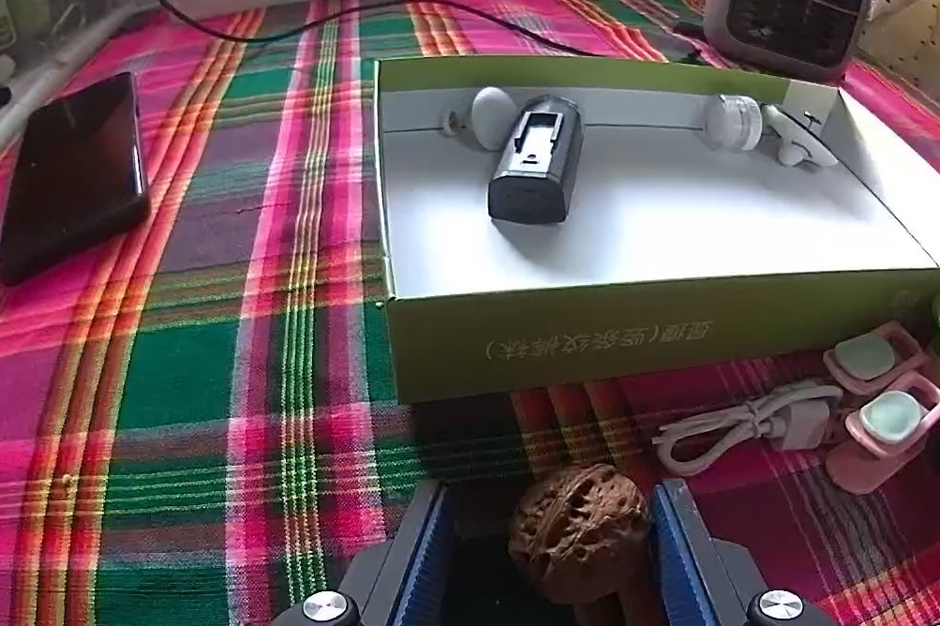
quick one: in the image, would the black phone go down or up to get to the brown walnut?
down
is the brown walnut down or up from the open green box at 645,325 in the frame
down
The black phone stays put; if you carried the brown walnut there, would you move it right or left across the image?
left
